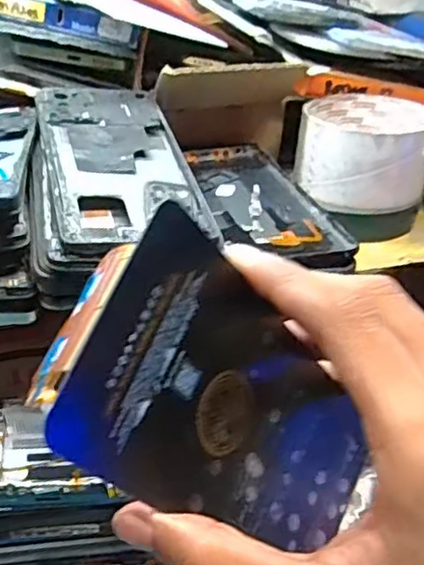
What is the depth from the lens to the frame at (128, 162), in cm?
33.3
